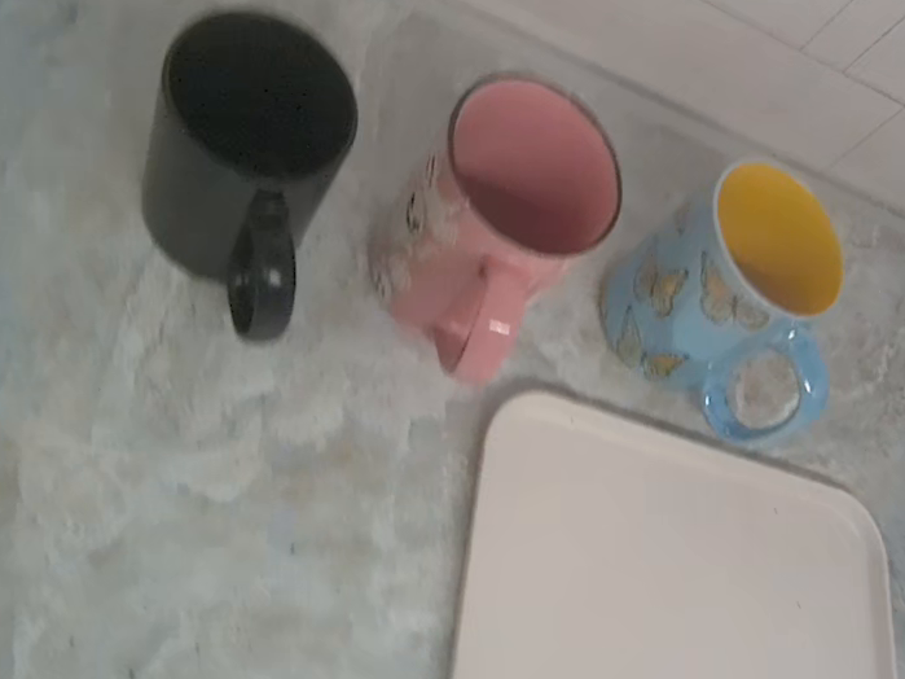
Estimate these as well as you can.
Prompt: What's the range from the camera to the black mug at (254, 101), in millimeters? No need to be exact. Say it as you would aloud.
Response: Four hundred eight millimetres

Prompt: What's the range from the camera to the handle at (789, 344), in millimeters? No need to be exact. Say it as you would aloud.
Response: Four hundred thirty-seven millimetres

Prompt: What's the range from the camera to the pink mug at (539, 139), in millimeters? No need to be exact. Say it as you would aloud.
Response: Four hundred nineteen millimetres

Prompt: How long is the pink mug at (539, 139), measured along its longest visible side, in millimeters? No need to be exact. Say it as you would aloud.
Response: One hundred thirty-three millimetres

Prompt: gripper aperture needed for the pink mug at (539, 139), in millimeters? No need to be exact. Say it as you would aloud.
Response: Seventy-five millimetres

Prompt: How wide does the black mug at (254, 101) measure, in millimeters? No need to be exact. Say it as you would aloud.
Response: Seventy-one millimetres

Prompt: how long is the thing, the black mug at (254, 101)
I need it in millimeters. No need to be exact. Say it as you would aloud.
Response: One hundred fifteen millimetres

